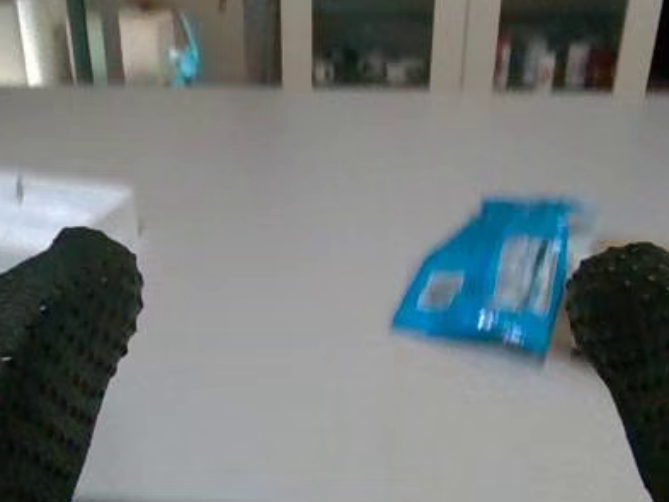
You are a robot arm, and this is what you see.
Input: Is it the case that the point at (x=613, y=45) lies farther from the camera than the point at (x=586, y=344)? Reply YES or NO.
Output: YES
Input: At which pixel can you see the blue packet, and how far away, in cm?
Output: (x=491, y=273), 39.1 centimeters
Input: Has the point at (x=394, y=278) got more than 60 centimeters of space between it and the camera? Reply YES or NO.
Output: NO
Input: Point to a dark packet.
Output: dark packet not found
